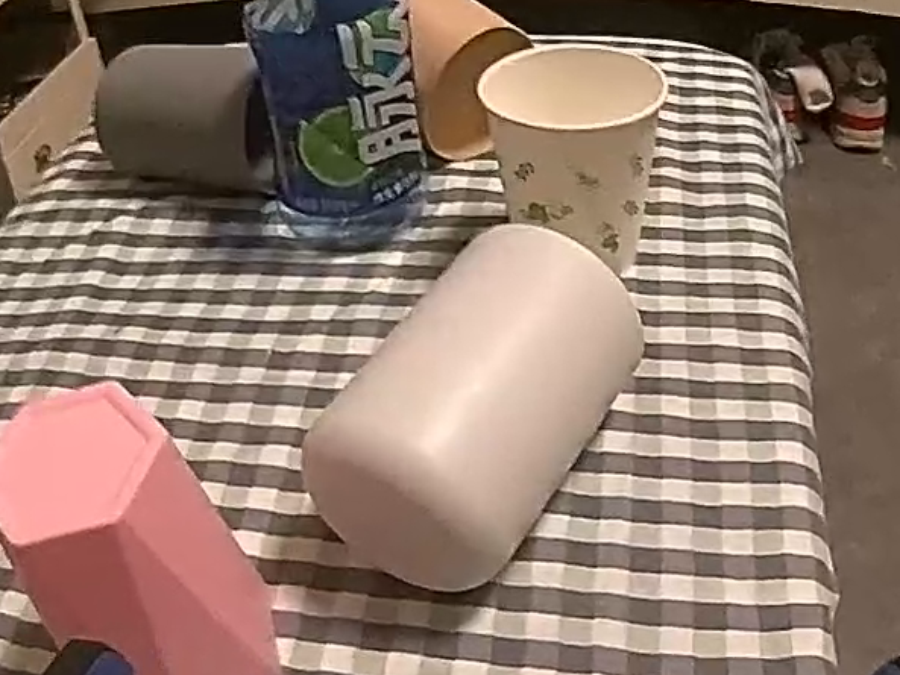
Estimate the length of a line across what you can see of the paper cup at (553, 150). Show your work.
Physical span ≈ 6.1 cm
Opposite edges: (492, 140), (652, 168)
Span in pixels = √((652 − 492)² + (168 − 140)²) = 162 px
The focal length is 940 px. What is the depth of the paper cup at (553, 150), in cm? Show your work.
Distance from the camera = focal length × physical span ÷ span in pixels = 940 × 6.1 ÷ 162 = 35.4 cm
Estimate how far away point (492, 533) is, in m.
0.256
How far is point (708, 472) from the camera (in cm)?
31.6
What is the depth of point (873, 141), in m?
1.360
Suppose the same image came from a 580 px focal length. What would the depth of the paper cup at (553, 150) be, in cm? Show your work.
Distance from the camera = focal length × physical span ÷ span in pixels = 580 × 6.1 ÷ 162 = 21.8 cm
